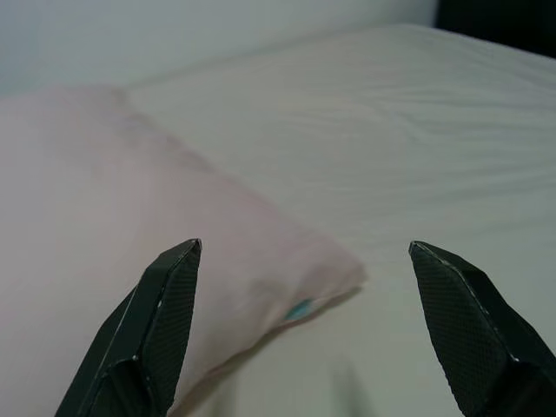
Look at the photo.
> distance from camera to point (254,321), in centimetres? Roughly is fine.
23 centimetres
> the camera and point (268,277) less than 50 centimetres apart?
yes
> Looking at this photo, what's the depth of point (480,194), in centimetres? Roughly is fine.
41 centimetres
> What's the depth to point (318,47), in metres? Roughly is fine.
0.85 metres
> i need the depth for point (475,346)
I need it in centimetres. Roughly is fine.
8 centimetres
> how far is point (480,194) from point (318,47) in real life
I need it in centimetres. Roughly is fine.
59 centimetres
